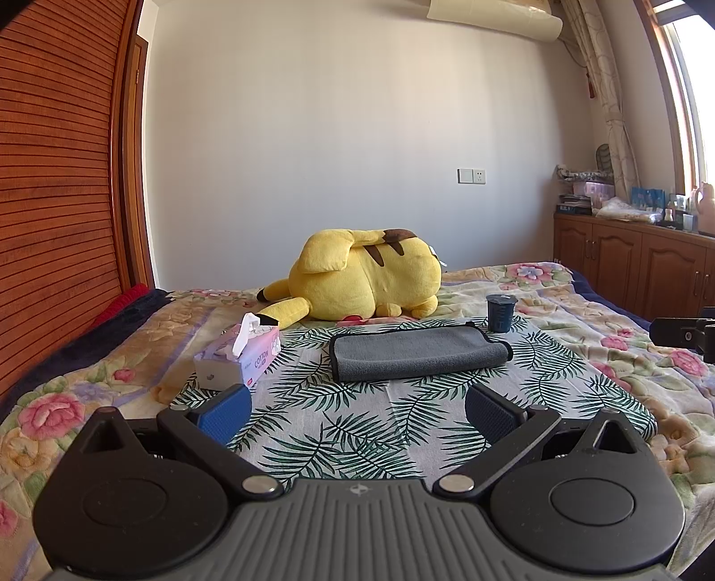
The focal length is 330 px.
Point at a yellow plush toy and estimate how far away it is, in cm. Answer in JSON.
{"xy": [366, 273], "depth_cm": 75.4}
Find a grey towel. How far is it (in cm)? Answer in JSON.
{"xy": [435, 350], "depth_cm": 52.2}
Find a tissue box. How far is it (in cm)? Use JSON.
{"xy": [219, 370], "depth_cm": 42.4}
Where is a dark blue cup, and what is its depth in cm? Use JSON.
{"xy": [500, 305], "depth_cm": 58.5}
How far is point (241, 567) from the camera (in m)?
0.038
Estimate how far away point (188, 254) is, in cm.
163.8
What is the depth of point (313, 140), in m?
1.509
